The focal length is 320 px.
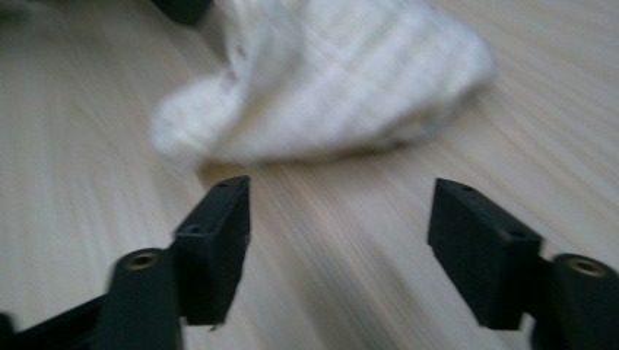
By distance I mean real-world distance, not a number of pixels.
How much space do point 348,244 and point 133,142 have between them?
13.0cm

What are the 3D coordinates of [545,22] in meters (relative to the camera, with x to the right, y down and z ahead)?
(0.147, -0.095, 0.196)

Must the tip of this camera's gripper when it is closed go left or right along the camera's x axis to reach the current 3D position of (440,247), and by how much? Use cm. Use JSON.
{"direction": "right", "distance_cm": 2.9}

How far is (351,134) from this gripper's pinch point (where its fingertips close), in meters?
0.041

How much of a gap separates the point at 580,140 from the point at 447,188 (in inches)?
4.51

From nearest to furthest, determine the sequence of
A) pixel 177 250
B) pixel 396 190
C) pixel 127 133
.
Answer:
pixel 177 250 < pixel 396 190 < pixel 127 133

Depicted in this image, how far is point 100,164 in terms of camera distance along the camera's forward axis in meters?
0.170

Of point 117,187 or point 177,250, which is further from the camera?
point 117,187

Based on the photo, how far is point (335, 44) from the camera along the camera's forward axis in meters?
0.147

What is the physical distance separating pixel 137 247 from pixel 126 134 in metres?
0.071

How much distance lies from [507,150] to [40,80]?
0.287 m

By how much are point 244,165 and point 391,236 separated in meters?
0.079

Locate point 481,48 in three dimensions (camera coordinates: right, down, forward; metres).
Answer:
(0.084, -0.062, 0.155)

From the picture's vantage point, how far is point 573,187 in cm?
14.1

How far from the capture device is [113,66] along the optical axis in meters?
0.211

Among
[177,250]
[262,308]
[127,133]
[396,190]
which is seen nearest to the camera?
[177,250]

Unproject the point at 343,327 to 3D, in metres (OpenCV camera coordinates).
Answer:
(0.013, 0.058, 0.120)

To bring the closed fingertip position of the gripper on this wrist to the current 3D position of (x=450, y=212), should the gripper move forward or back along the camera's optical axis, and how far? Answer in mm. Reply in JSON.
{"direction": "back", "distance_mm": 26}

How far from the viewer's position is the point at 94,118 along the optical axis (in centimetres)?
18.8

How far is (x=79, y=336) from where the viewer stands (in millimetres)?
54

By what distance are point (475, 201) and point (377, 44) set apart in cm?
9.5

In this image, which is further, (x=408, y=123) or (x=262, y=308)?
(x=408, y=123)

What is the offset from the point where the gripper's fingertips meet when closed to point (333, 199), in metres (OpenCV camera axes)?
(0.003, 0.005, 0.035)

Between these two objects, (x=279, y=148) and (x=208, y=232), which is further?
(x=279, y=148)

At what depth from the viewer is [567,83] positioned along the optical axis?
17.1 cm

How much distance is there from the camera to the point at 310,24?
0.149m

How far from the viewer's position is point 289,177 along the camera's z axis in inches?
6.11
